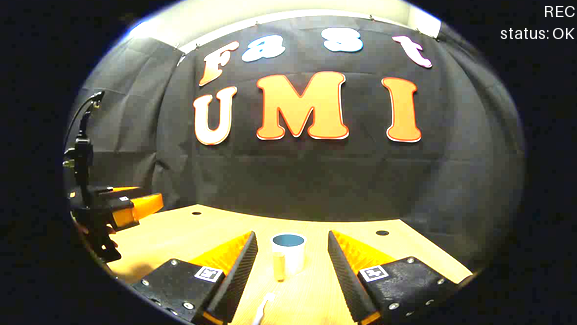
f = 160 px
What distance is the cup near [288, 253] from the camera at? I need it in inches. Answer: 10.7 inches.
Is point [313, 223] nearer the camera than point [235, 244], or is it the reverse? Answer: Point [235, 244].
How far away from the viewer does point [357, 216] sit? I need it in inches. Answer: 23.7 inches.
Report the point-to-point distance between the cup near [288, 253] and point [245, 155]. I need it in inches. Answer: 20.3 inches.
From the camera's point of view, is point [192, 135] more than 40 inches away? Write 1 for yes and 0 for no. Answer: 0
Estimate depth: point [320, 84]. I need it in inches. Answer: 21.1 inches.
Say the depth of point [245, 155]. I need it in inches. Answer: 26.9 inches.
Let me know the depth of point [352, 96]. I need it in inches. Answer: 20.3 inches.
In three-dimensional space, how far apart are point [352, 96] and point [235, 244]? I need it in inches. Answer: 24.3 inches.
